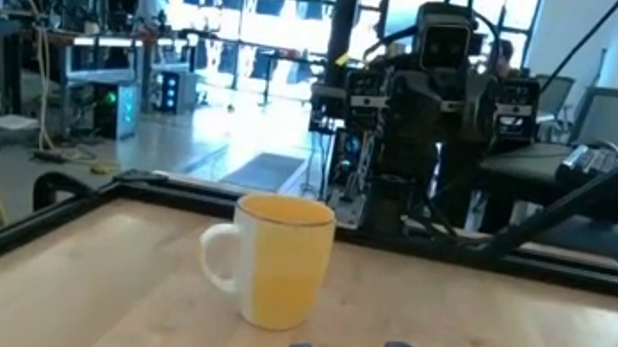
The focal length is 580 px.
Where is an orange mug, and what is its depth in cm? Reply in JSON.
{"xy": [280, 230], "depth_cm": 46.0}
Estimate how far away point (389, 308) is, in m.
0.58
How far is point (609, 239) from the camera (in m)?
0.94
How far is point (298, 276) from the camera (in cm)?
48.3
